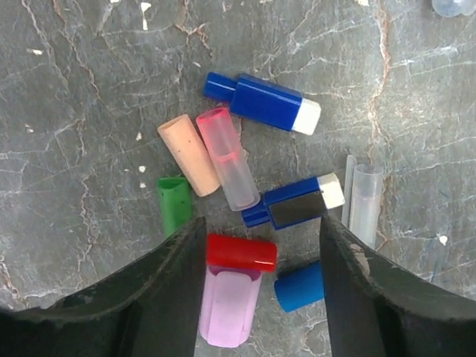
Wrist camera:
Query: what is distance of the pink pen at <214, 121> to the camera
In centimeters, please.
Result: 14.1 centimeters
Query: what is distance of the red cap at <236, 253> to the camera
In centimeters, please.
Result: 16.0 centimeters
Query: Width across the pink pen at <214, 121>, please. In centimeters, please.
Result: 1.2 centimeters
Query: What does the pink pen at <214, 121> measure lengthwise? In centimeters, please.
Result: 4.0 centimeters
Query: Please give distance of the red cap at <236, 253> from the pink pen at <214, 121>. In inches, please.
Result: 2.2 inches
